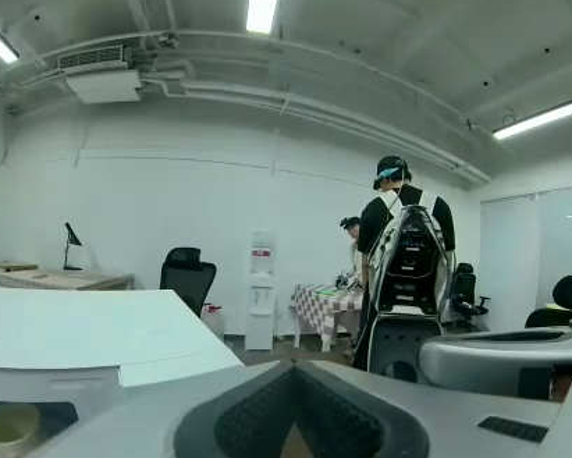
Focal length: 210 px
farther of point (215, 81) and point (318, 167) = point (318, 167)
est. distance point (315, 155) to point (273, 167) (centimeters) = 61
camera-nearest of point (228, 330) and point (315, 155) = point (228, 330)
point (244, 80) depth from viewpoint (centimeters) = 233
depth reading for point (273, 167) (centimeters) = 265
